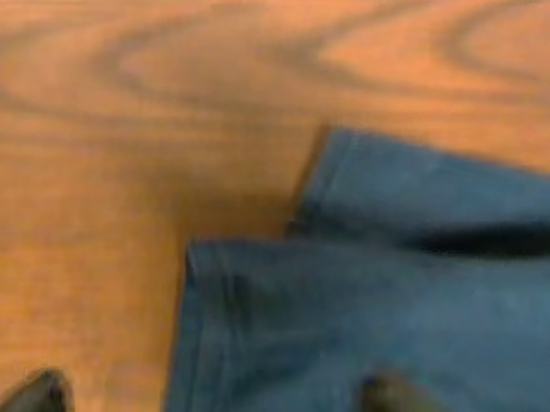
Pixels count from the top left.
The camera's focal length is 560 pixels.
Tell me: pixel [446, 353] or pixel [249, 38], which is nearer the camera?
pixel [446, 353]
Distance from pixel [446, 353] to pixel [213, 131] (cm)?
15.9 centimeters
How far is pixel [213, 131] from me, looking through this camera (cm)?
30.0 centimeters
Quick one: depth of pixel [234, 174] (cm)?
29.2 centimeters
